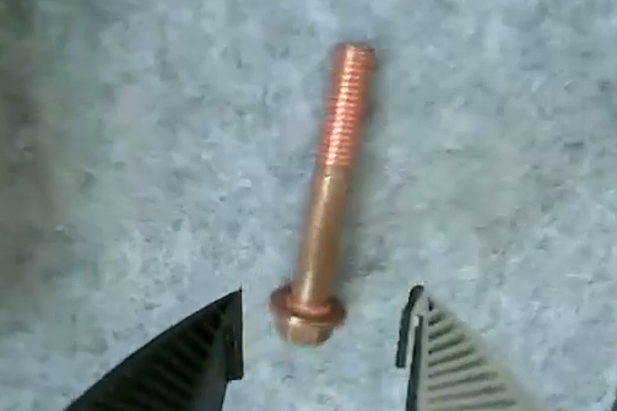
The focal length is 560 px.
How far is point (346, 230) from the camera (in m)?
0.138
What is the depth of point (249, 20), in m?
0.113
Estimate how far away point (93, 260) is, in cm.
13.5
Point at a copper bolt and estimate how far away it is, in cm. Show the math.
Position in the image: (323, 193)
Opposite edges: (302, 342), (341, 44)
Size in pixels = sqrt((341 - 302)**2 + (342 - 44)**2) = 301 px
Actual size ~ 7.2 cm
Depth = focal length * actual size / size in pixels = 560 * 7.2 / 301 = 13.4 cm
